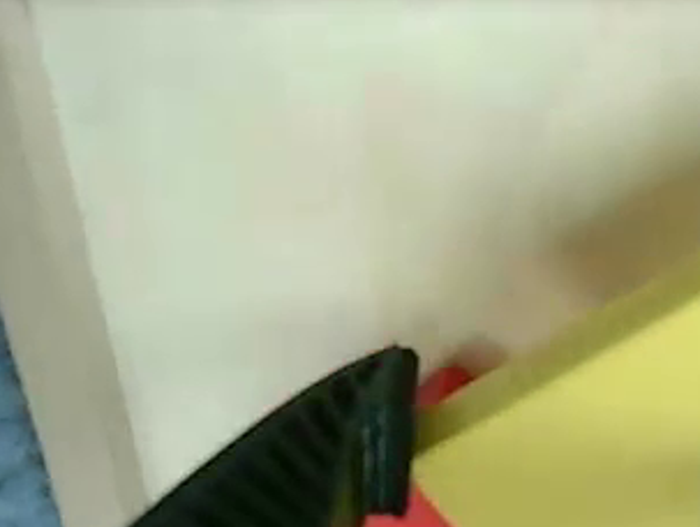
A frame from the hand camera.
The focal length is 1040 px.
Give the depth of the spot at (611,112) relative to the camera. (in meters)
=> 0.119 m.
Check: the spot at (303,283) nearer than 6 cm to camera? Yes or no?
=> no
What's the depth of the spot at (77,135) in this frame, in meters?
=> 0.134 m or so.
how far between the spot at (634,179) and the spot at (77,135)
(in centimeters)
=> Roughly 6.9 cm.
